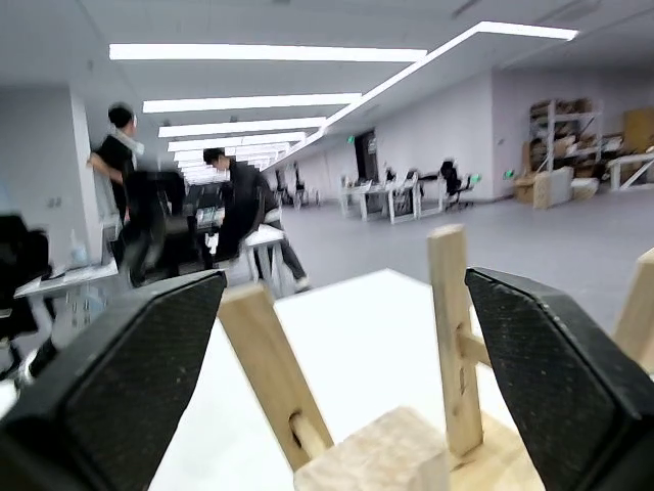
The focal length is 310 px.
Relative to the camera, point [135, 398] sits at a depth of 62 mm.
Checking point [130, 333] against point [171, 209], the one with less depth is point [130, 333].
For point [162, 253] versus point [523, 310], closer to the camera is point [523, 310].
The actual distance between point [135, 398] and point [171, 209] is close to 196 mm.
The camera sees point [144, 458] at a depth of 64 mm.
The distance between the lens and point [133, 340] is 61 mm.
